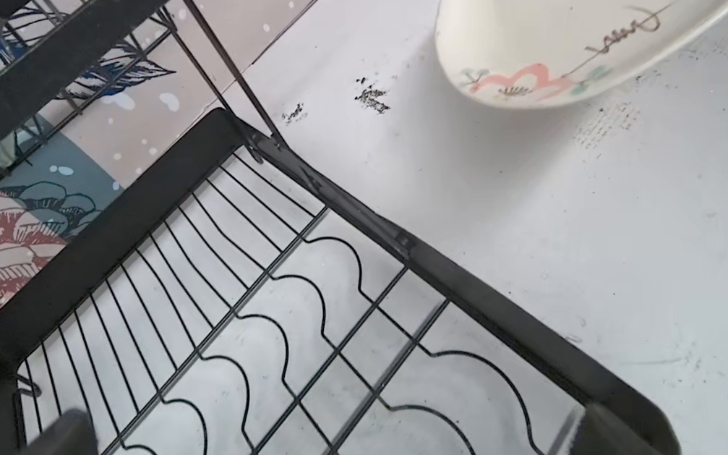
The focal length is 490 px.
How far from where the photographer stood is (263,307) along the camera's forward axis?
359 millimetres

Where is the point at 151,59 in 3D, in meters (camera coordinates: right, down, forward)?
(-0.265, -0.195, 0.565)

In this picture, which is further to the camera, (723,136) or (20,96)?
(723,136)

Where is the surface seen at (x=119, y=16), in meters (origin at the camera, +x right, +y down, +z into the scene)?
(-0.098, -0.079, 0.178)

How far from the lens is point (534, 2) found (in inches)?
10.20

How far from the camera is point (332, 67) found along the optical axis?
1.737 feet

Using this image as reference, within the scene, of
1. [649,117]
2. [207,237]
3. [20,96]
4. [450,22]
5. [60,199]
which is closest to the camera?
[20,96]

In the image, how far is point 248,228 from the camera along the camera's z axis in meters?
0.411

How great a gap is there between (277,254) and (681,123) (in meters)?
0.293

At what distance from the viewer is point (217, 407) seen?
0.328 meters

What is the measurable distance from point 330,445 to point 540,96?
0.204 m

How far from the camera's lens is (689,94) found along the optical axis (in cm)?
34.1

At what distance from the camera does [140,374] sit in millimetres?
369

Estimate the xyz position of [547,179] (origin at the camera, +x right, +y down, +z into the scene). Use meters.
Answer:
(0.126, -0.034, 0.347)

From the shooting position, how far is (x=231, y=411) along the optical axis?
322 millimetres

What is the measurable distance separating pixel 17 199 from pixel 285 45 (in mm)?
357

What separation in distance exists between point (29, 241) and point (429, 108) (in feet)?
1.584

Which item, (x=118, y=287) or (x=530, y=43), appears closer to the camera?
(x=530, y=43)

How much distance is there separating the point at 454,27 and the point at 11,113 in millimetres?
229

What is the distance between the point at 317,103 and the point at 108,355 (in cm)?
28.9

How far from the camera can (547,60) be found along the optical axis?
234 mm

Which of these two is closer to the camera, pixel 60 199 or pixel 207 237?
pixel 207 237

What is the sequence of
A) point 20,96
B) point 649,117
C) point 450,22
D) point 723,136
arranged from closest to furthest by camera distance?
point 20,96, point 450,22, point 723,136, point 649,117
